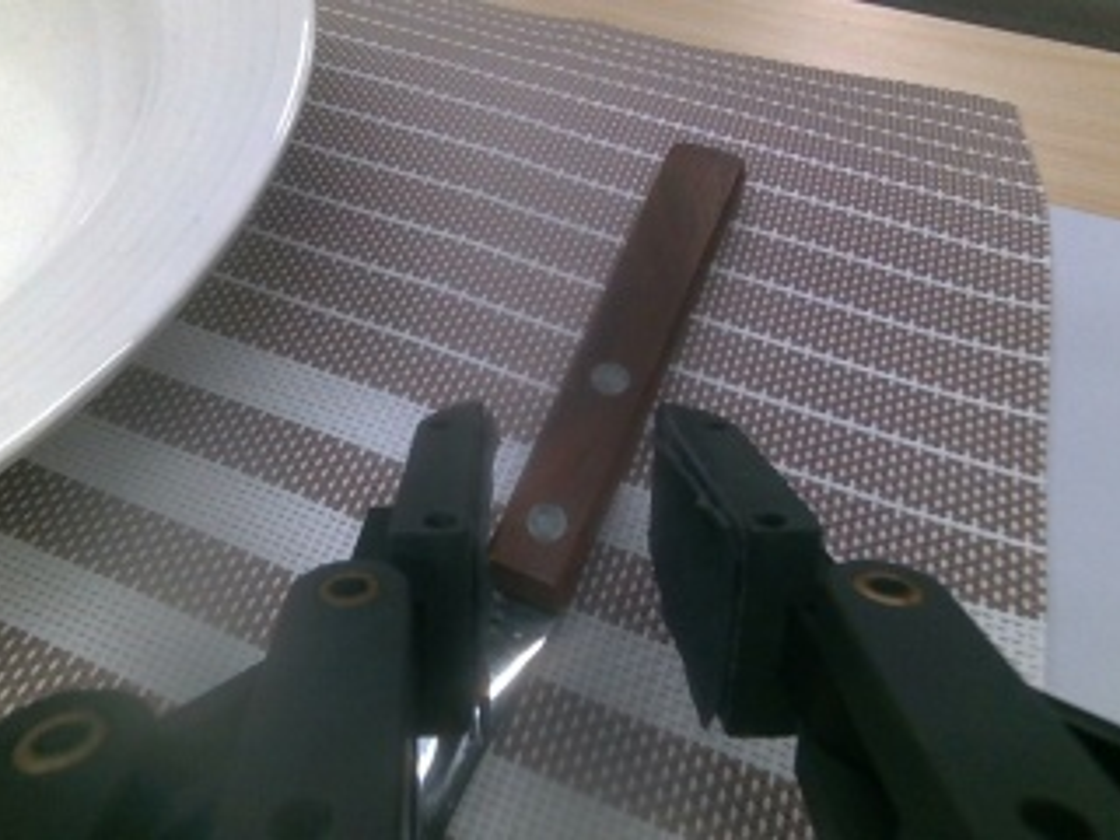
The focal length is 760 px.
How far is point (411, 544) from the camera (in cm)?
6.9
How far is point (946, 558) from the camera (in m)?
0.114
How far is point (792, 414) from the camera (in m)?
0.127
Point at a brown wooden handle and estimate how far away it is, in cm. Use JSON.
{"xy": [628, 334], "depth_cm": 11.2}
